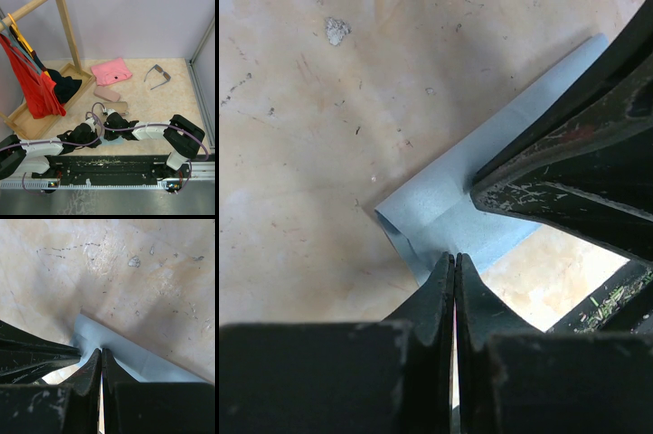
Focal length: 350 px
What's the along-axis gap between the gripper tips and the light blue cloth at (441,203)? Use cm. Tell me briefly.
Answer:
Still 1.5 cm.
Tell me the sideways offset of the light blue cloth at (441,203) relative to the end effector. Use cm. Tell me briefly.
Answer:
Maybe 0.6 cm left.
